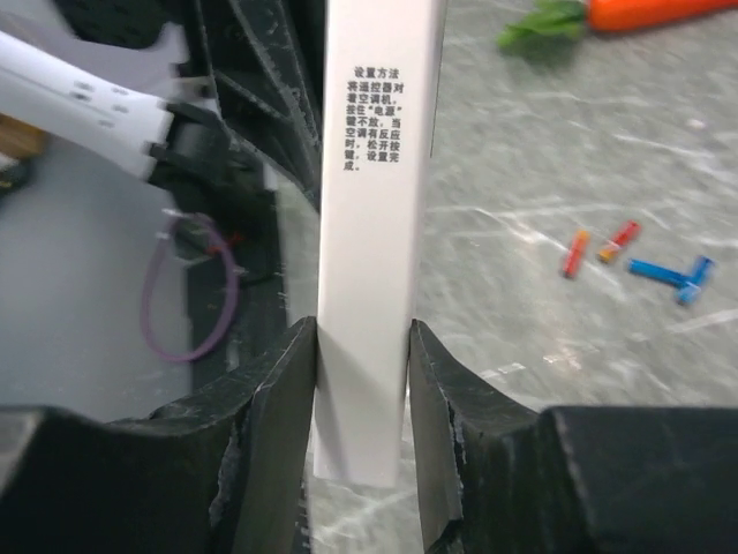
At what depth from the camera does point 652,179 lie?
0.415 meters

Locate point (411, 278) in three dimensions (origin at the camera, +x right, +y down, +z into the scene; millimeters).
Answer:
(10, 1, 132)

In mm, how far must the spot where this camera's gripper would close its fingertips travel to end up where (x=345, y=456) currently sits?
41

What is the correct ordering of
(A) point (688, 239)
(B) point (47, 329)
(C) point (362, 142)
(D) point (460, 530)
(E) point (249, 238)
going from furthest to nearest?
(B) point (47, 329) → (E) point (249, 238) → (A) point (688, 239) → (C) point (362, 142) → (D) point (460, 530)

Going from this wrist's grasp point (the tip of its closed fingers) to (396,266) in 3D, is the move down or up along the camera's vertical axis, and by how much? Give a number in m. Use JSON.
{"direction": "up", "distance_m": 0.021}

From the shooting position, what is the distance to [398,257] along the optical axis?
5.10 inches

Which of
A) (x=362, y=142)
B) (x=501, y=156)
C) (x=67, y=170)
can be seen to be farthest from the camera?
(x=67, y=170)

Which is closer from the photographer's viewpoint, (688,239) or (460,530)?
(460,530)

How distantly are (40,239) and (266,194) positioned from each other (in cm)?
38.0

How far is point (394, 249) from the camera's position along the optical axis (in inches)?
5.08

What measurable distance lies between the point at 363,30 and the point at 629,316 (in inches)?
13.90

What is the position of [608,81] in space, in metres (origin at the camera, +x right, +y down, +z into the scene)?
(0.239, -0.200, 0.467)

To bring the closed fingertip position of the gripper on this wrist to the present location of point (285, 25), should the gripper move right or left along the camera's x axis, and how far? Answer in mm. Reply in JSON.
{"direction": "left", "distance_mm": 24}

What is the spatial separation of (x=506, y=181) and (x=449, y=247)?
90 mm

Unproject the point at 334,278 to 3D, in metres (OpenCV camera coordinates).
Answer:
(-0.012, 0.001, 0.133)

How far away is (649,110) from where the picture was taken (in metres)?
0.441

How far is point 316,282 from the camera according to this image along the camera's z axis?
48.6cm

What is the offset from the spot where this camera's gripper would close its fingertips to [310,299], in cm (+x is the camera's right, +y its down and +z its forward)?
(-6.5, 0.8, 33.1)

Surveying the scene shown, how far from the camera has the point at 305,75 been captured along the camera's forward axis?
0.147 m

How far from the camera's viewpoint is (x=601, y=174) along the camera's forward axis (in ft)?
1.417

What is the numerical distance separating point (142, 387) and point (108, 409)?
0.155 feet

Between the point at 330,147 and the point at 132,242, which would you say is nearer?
the point at 330,147

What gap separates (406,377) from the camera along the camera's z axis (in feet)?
0.467

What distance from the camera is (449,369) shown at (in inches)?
3.89

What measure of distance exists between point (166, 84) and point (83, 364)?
0.433 m

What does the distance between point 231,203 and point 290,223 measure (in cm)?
7.1

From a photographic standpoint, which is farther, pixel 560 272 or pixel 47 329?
pixel 47 329
